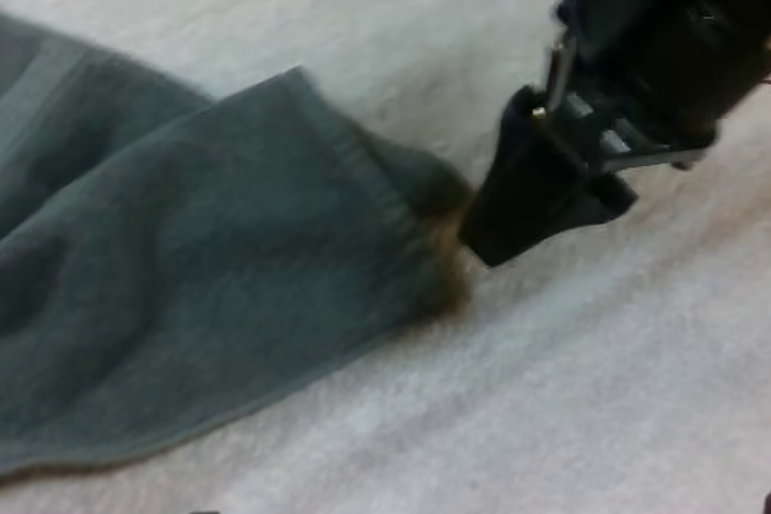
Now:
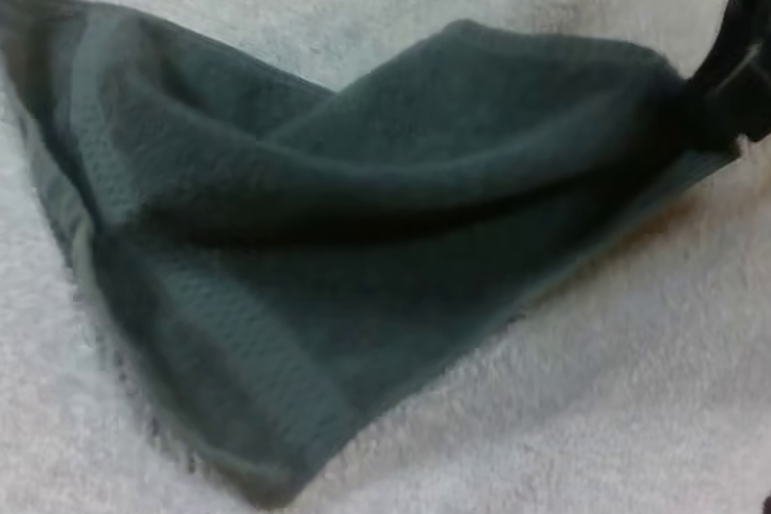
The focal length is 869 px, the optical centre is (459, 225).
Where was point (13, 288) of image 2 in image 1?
out of view
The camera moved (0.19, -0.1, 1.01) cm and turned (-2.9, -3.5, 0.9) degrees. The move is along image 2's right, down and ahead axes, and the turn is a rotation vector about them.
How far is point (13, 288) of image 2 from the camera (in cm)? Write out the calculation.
In image 1: out of view, so can't triangulate
Depth by eye ≈ 31.2 cm
